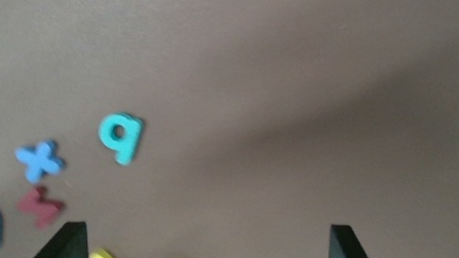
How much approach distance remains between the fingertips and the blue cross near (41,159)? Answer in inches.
about 4.4 in

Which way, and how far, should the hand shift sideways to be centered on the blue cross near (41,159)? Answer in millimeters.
left by 121 mm

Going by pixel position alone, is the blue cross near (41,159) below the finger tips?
no

